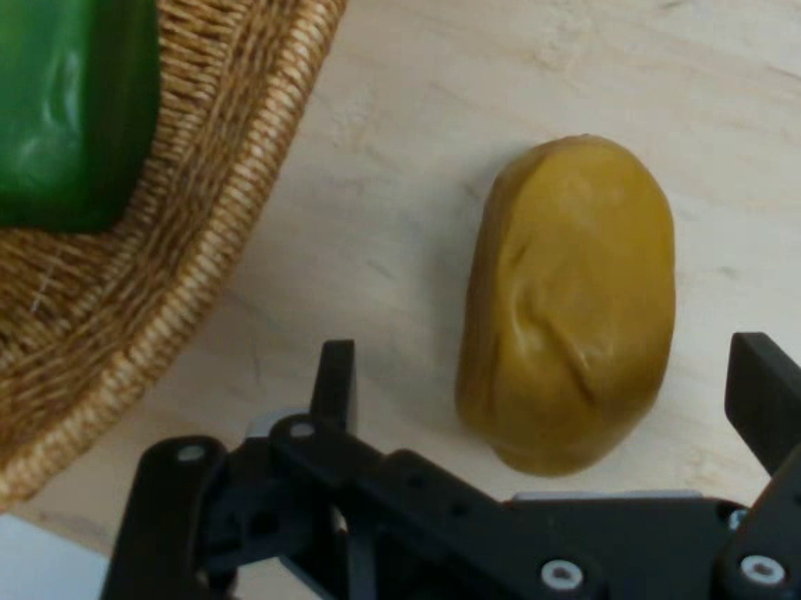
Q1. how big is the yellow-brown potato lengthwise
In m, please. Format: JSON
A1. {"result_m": 0.098}

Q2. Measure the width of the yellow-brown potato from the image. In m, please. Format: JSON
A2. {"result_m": 0.058}

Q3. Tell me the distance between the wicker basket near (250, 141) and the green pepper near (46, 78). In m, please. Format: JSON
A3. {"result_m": 0.057}

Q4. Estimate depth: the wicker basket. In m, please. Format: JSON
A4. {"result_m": 0.203}

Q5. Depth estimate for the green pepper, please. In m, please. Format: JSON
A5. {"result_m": 0.214}

